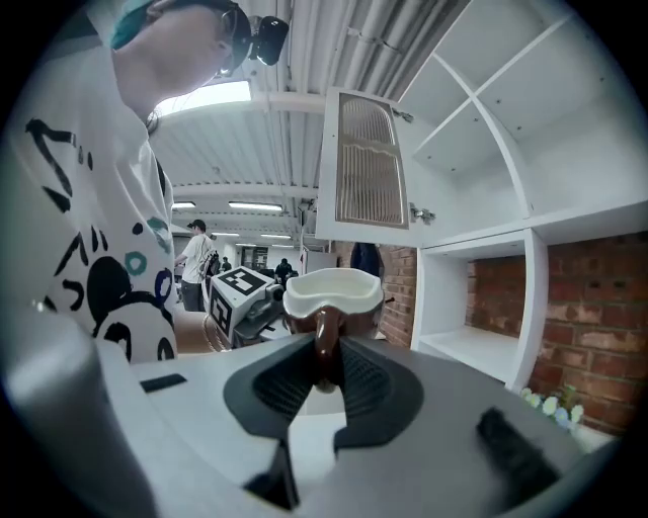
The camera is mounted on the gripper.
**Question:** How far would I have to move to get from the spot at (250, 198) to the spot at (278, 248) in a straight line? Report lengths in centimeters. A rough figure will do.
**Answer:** roughly 160 centimeters

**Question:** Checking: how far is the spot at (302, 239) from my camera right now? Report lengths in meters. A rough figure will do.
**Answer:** roughly 3.31 meters

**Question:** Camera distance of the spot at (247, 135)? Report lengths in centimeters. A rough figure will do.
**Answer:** roughly 166 centimeters

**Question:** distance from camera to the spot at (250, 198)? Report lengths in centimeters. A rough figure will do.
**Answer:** roughly 338 centimeters

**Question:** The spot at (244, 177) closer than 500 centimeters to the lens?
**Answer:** yes

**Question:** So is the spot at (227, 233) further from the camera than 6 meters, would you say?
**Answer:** no

